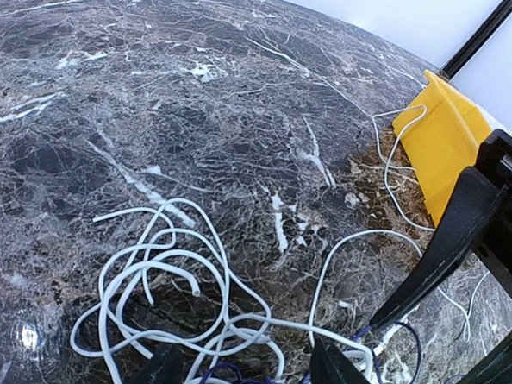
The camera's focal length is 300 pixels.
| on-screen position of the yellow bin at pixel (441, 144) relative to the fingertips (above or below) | above |
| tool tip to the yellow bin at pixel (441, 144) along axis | 0.171 m |
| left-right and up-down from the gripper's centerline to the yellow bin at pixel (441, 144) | right 0.186 m; up 0.042 m |
